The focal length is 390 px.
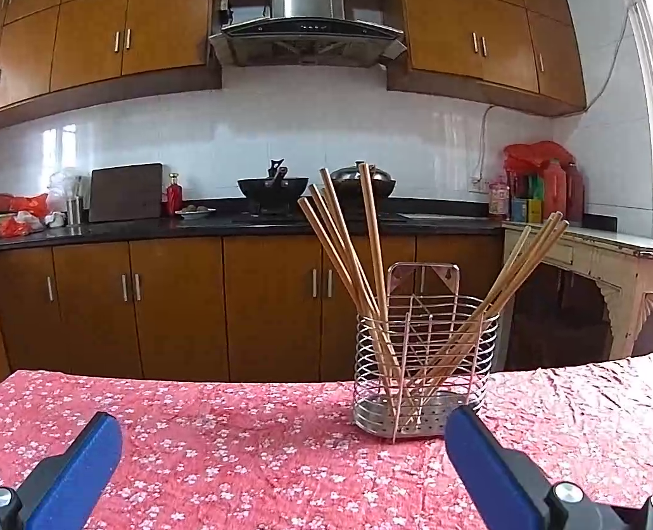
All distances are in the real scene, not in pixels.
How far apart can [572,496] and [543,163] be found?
219.8 cm

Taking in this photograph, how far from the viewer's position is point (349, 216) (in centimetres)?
160.4

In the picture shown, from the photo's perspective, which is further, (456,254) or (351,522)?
(456,254)

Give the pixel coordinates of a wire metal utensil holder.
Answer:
(425, 377)

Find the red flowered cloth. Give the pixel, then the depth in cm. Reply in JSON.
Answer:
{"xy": [261, 523], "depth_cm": 24.4}

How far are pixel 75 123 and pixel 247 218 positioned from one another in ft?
4.094

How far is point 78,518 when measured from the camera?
67 millimetres

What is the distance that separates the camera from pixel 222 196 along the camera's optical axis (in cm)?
194.5

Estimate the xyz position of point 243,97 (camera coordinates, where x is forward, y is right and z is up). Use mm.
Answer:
(1884, -411, 882)

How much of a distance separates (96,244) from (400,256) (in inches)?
47.72

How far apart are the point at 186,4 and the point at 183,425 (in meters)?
1.794

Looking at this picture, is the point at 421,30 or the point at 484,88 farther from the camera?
the point at 484,88

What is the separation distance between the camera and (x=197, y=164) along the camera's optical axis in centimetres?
190.6

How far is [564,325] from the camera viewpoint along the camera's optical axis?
4.149ft

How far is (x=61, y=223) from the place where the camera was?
1.754 metres

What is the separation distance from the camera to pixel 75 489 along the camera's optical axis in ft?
0.228

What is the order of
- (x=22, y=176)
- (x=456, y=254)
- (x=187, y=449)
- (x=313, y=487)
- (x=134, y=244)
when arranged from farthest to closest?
1. (x=22, y=176)
2. (x=456, y=254)
3. (x=134, y=244)
4. (x=187, y=449)
5. (x=313, y=487)

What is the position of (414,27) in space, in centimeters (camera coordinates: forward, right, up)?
(156.7, 43.8, 112.0)

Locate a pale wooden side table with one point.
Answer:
(628,276)

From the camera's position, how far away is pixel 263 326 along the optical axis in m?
1.509
